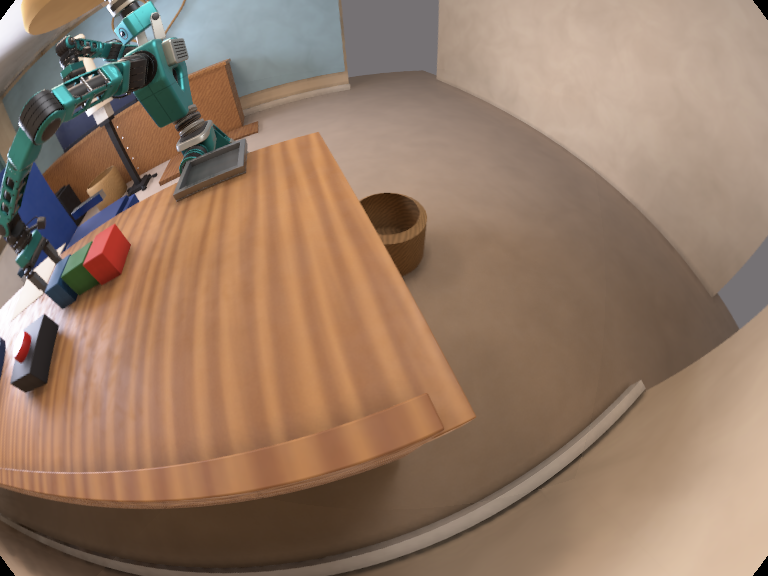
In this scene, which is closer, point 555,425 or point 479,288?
point 555,425

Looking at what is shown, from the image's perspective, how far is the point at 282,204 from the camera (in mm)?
447

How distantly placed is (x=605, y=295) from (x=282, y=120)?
11.321 ft

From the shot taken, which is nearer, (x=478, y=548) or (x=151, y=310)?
(x=151, y=310)

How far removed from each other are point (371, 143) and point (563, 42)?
219.2cm

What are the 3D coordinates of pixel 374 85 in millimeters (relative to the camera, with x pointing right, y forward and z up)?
(-142, 3453, 3017)

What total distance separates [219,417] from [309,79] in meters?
4.23

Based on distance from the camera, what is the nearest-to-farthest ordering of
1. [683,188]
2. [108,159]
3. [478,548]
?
[478,548] < [683,188] < [108,159]

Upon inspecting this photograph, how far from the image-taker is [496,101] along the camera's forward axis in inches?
110.88

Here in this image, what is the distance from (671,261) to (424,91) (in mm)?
3509

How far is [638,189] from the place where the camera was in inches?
63.27

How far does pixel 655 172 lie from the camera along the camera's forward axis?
137.8 centimetres

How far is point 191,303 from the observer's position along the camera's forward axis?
0.33 m

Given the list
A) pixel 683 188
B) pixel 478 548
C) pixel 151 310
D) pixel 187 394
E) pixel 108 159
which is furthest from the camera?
pixel 108 159

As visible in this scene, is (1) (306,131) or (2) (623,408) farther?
(1) (306,131)

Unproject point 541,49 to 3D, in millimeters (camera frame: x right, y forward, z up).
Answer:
(1597, 1807, 2418)

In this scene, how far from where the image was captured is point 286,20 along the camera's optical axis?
224.2 centimetres

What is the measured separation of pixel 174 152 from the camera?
2512 mm

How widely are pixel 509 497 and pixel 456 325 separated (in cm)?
71.9

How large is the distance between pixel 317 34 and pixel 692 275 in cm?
477.0

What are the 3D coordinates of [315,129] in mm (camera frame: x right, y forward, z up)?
(-680, 2442, 1573)

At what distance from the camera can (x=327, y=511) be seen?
74.3 cm

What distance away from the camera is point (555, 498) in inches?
20.66
